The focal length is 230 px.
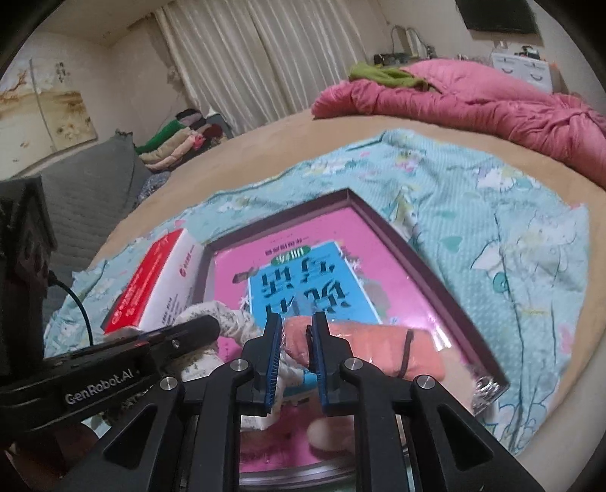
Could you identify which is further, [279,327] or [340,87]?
[340,87]

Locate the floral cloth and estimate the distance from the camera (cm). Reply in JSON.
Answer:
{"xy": [227, 321], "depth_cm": 15.9}

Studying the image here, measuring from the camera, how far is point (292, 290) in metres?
0.25

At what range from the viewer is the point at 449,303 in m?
0.15

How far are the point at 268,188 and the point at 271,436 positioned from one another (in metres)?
0.47

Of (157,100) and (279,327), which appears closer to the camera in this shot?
(279,327)

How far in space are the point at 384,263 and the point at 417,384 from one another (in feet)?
0.58

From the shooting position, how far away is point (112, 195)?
1.03 meters

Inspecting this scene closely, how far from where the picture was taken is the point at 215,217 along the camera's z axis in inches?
19.49

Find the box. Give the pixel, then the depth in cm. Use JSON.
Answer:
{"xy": [416, 257], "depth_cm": 18.9}

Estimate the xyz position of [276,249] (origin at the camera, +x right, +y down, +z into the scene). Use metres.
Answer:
(-0.029, -0.012, 0.307)

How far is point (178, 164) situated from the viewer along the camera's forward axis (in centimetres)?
163.6

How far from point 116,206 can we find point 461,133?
1.60 m

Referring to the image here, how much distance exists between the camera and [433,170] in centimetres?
30.9

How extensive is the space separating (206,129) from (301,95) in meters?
1.23

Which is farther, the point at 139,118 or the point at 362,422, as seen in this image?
the point at 139,118

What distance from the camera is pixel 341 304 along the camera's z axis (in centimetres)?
21.2

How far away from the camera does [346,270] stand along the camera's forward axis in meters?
0.24

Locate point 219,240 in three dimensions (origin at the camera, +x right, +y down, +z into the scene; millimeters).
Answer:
(-116, -27, 329)
